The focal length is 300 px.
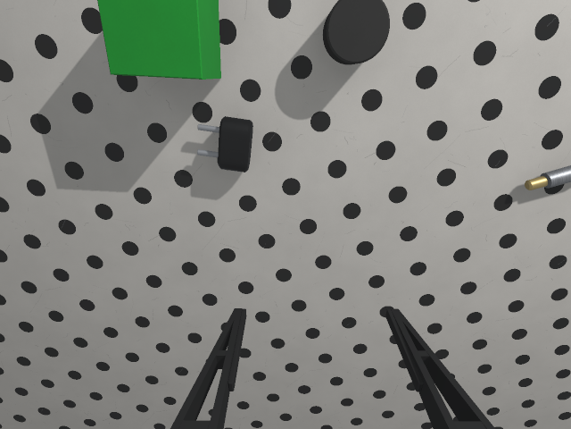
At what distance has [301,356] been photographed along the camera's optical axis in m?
0.340

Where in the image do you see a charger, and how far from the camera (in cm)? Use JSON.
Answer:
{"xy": [231, 143], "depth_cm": 22.0}

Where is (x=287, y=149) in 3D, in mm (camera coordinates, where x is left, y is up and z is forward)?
(-2, 52, 243)

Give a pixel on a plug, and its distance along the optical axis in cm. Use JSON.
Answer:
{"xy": [550, 179], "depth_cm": 23.9}

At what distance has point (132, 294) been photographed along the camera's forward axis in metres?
0.307

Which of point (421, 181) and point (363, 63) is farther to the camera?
point (421, 181)

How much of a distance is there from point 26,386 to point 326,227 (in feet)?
1.360

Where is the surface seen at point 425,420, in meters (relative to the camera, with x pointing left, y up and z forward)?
(-0.177, -0.260, 0.384)

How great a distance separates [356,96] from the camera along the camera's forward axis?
225mm

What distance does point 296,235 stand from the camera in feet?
0.904

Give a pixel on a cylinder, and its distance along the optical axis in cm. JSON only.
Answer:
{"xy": [356, 30], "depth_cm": 18.6}

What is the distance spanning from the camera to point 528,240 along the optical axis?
27.4 centimetres

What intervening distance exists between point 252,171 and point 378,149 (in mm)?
104

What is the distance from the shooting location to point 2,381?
36.5 cm

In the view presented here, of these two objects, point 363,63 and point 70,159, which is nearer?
point 363,63

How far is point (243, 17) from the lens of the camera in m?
0.206

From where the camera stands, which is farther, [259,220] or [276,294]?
[276,294]

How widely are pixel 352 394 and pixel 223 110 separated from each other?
1.146ft

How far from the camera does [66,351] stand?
342mm

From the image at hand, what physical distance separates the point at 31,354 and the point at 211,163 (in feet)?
1.047

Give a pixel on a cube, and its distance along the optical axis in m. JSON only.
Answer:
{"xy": [162, 37], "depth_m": 0.165}
